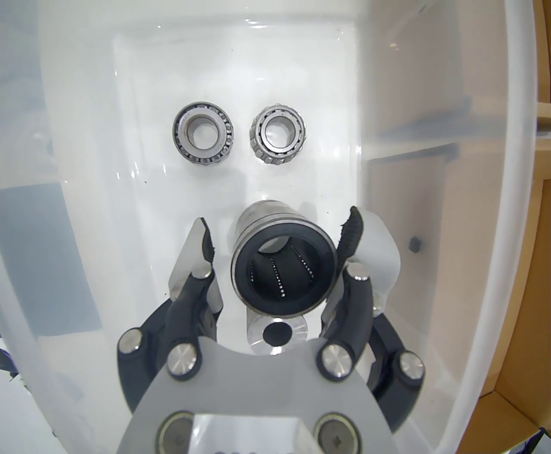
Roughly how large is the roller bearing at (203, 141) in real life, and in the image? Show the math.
Real span ≈ 3.9 cm
Edge pixels: (203, 102), (203, 164)
Span in pixels = 164 - 102 = 62 px
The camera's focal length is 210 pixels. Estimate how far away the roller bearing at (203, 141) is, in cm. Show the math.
Distance = focal length * real span / span in pixels = 210 * 3.9 / 62 = 13.2 cm
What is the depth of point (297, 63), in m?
0.140
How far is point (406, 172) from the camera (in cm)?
12.0
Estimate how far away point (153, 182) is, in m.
0.146
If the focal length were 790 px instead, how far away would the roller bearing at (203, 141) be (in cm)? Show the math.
Distance = focal length * real span / span in pixels = 790 * 3.9 / 62 = 49.7 cm
